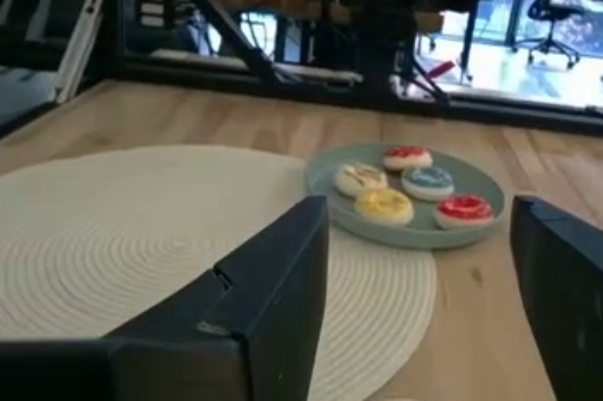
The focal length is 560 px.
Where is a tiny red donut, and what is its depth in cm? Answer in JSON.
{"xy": [467, 205], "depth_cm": 47.4}
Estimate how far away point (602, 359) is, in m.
0.074
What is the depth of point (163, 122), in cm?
63.3
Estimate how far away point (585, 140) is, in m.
0.745
